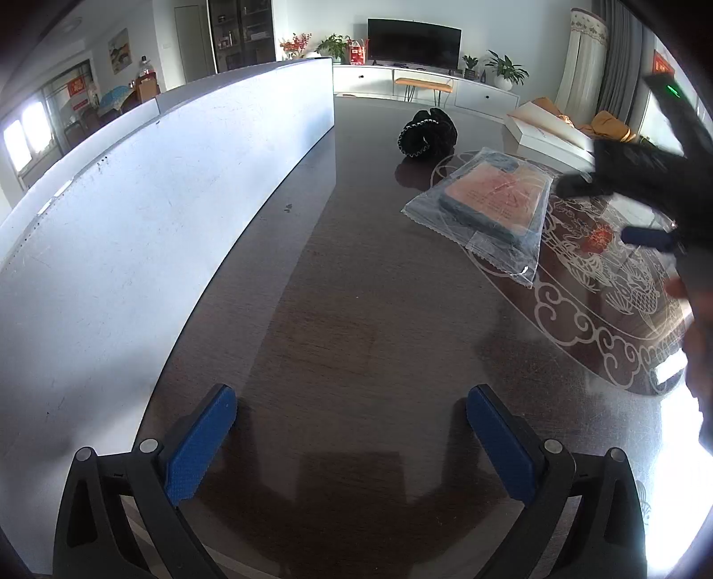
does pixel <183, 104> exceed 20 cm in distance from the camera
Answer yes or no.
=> no
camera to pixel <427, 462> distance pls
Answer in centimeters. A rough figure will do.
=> Pixel <427, 462> sits about 10 cm away.
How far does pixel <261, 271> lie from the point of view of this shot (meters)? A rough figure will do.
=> 0.16 m or so.
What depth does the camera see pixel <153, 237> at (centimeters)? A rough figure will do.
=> Maybe 10 cm.
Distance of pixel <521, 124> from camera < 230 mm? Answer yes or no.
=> no
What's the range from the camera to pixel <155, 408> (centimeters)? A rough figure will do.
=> Roughly 11 cm from the viewpoint.
